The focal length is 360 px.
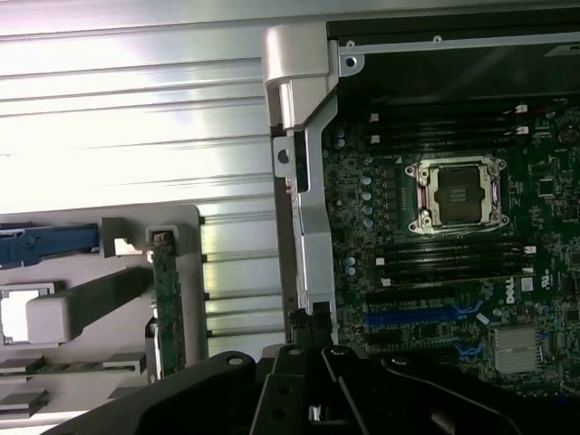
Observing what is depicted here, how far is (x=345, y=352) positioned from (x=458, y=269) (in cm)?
28.3

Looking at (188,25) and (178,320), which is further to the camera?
(188,25)

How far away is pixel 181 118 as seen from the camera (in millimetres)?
364

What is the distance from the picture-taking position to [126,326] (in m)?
0.366

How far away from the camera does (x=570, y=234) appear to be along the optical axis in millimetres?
357

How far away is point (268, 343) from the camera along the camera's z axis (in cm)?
37.2

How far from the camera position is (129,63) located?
361 mm

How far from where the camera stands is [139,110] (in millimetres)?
363

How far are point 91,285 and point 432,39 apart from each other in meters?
0.289

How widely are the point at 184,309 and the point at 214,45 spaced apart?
0.891 ft

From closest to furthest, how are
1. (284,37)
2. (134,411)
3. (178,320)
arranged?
1. (134,411)
2. (284,37)
3. (178,320)

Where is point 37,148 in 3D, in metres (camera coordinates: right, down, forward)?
(-0.261, -0.077, 0.366)

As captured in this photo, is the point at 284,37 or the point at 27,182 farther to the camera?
the point at 27,182

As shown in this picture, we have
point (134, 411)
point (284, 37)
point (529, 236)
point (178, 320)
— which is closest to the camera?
point (134, 411)

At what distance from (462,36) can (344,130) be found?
0.155 m

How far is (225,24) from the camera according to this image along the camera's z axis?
358 mm

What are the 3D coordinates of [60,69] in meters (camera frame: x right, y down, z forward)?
(-0.235, -0.157, 0.362)

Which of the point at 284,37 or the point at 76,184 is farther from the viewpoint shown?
the point at 76,184

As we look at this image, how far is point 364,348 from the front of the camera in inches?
14.05

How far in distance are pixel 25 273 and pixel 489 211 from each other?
473 mm

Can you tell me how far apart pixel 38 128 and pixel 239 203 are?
0.731 ft

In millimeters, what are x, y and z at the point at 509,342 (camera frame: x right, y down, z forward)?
(221, 121, 354)

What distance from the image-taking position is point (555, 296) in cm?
35.9
